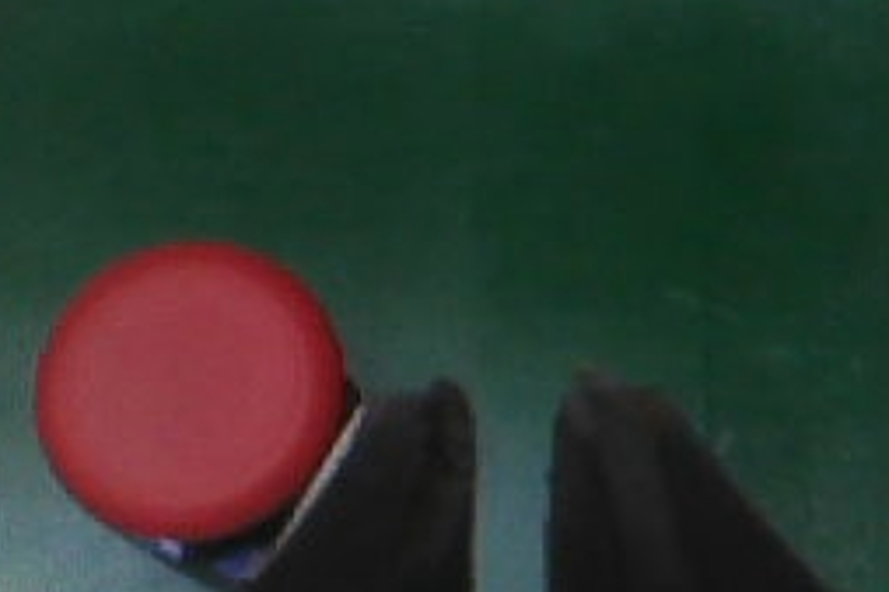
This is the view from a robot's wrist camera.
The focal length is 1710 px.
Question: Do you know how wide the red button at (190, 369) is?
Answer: 4.4 cm

